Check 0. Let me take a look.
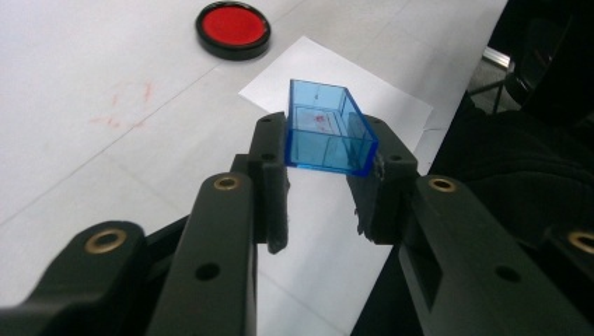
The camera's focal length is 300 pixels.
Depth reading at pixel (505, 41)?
The depth of pixel (505, 41) is 1179mm.

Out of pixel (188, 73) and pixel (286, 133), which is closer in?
Of pixel (286, 133) and pixel (188, 73), the one nearer the lens is pixel (286, 133).

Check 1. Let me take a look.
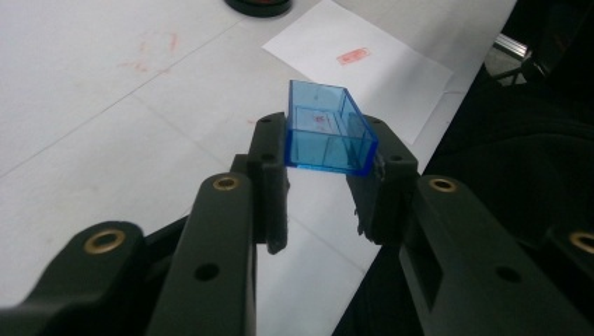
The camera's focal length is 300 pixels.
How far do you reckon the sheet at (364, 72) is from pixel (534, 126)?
Measured in 3D, the distance from the sheet at (364, 72) to pixel (534, 126) is 145mm.

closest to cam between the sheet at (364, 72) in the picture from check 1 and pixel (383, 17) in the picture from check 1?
Between the sheet at (364, 72) in the picture from check 1 and pixel (383, 17) in the picture from check 1, the one closer to the camera is the sheet at (364, 72) in the picture from check 1.

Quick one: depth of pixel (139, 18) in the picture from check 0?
Pixel (139, 18) in the picture from check 0 is at a depth of 279mm.

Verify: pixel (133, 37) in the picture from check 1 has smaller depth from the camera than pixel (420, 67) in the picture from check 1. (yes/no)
yes

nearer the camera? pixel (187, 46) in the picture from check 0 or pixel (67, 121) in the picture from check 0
Comparing how far pixel (187, 46) in the picture from check 0 and pixel (67, 121) in the picture from check 0 are from the camera, the nearer is pixel (67, 121) in the picture from check 0.

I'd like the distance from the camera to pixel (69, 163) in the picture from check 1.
In camera coordinates, pixel (69, 163) in the picture from check 1 has a depth of 181mm.

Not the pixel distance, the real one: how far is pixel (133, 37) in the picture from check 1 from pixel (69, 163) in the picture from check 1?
The 3D distance between pixel (133, 37) in the picture from check 1 and pixel (69, 163) in the picture from check 1 comes to 115mm.

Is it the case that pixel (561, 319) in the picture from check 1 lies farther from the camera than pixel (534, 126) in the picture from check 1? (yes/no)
no

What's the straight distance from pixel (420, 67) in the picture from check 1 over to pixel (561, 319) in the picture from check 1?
The distance of pixel (420, 67) in the picture from check 1 from pixel (561, 319) in the picture from check 1 is about 272mm.

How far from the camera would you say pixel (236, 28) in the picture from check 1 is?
The camera sees pixel (236, 28) in the picture from check 1 at a depth of 262mm.

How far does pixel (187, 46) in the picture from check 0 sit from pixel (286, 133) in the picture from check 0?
The real-world distance between pixel (286, 133) in the picture from check 0 and pixel (187, 46) in the picture from check 0 is approximately 222mm.

